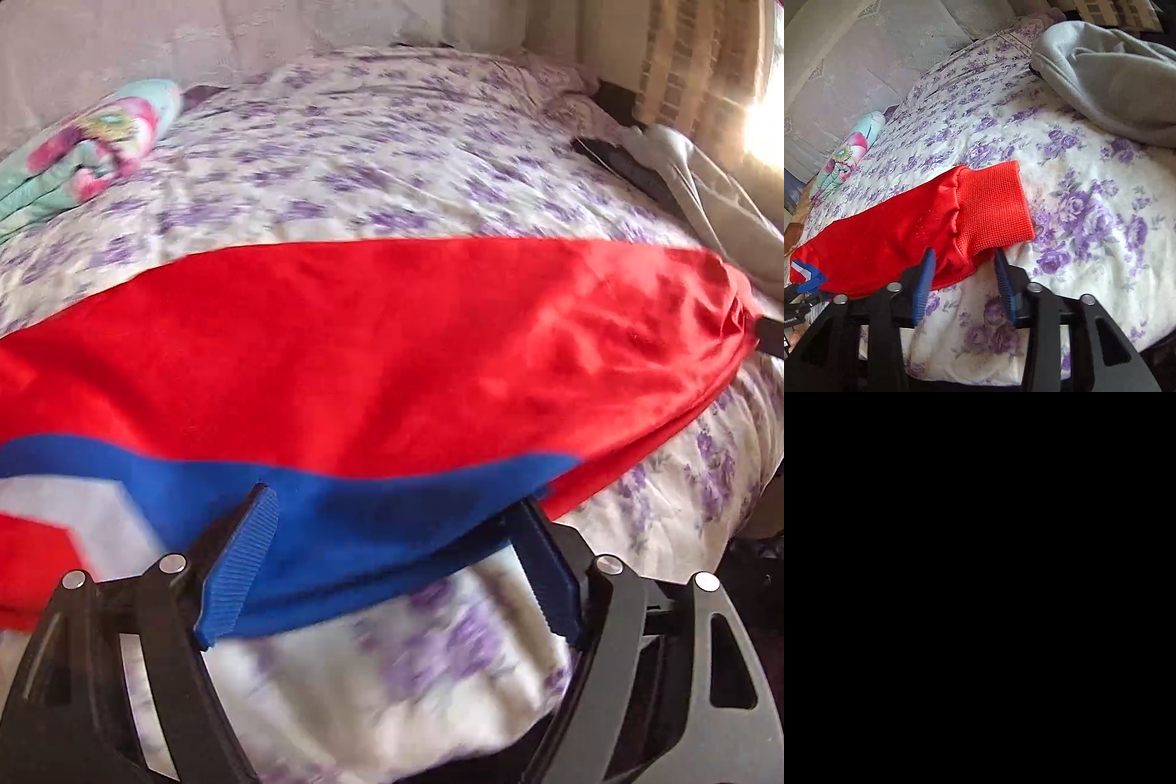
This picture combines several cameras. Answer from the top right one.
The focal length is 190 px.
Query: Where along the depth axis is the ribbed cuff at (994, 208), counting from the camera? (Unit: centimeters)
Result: 13.1 centimeters
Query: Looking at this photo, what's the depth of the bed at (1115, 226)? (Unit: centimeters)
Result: 9.6 centimeters
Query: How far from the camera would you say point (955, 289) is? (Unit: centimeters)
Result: 12.4 centimeters
